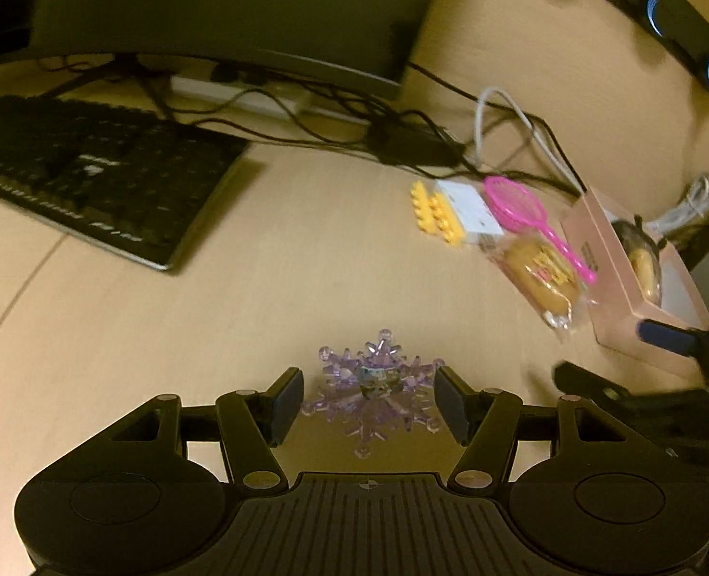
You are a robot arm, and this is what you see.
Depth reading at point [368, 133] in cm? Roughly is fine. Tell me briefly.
The camera is separated from point [368, 133] by 38 centimetres.
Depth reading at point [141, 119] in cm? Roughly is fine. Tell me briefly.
The camera is separated from point [141, 119] by 24 centimetres.
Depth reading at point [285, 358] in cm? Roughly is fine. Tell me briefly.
The camera is separated from point [285, 358] by 21 centimetres.
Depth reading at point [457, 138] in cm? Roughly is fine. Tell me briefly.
The camera is separated from point [457, 138] by 44 centimetres.
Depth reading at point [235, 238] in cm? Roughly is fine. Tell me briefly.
The camera is separated from point [235, 238] by 25 centimetres.
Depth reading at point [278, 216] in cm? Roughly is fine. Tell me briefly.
The camera is separated from point [278, 216] by 28 centimetres.
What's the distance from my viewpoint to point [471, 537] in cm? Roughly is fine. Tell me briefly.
In camera coordinates, point [471, 537] has a depth of 5 centimetres.
